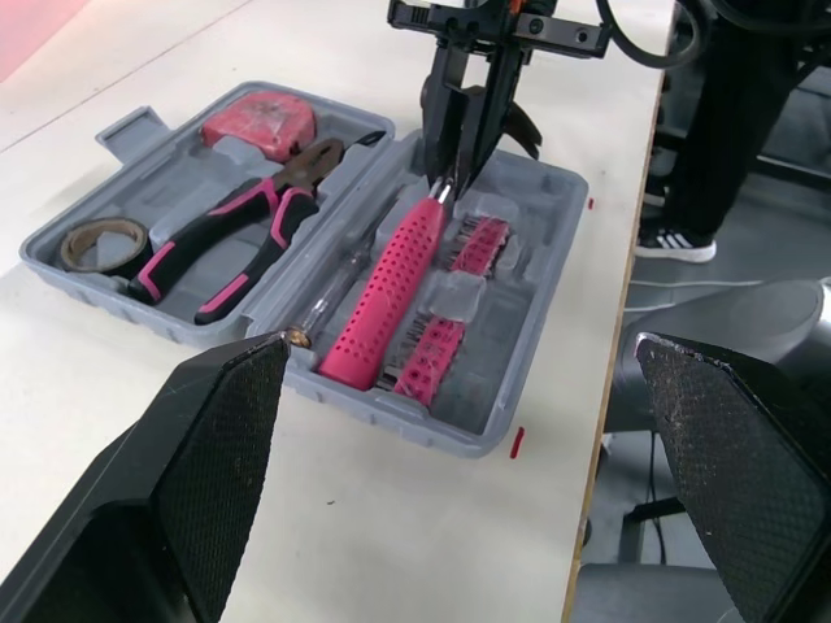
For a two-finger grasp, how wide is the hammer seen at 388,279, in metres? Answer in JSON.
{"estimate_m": 0.023}

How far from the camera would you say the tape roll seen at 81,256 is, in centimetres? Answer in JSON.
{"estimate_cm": 25.5}

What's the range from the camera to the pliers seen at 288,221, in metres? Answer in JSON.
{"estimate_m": 0.275}

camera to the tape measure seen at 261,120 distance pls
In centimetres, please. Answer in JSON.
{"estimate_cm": 32.4}

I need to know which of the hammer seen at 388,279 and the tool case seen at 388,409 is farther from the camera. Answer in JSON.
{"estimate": "hammer"}

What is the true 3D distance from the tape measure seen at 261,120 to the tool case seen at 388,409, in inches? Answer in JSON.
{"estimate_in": 8.6}

